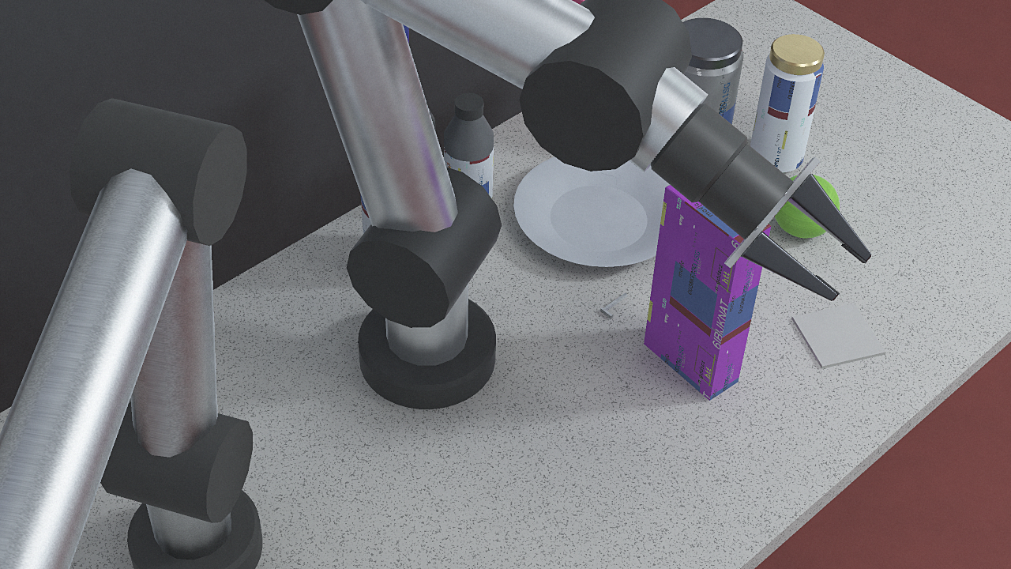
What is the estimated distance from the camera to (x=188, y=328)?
107.9 centimetres

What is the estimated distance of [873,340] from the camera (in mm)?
1471

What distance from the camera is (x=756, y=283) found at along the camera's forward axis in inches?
52.33

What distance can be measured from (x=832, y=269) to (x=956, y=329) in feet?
0.464

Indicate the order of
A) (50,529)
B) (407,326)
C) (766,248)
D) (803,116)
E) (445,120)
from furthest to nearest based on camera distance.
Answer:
(445,120) > (803,116) > (407,326) > (766,248) > (50,529)

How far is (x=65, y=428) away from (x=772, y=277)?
85.9cm

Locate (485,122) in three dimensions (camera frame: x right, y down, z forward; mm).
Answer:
(-21, -168, 1516)

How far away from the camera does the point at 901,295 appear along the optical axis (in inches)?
59.91

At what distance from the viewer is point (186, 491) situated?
44.94 inches

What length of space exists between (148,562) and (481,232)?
0.405 metres

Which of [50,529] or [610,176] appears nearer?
[50,529]

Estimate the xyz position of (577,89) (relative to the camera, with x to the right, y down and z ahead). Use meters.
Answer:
(0.055, -0.147, 1.101)

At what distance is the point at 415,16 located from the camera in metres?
1.120

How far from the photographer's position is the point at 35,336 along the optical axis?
71.55 inches

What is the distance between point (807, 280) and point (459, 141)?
1.618 ft

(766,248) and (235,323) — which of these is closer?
(766,248)

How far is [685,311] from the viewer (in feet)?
4.518
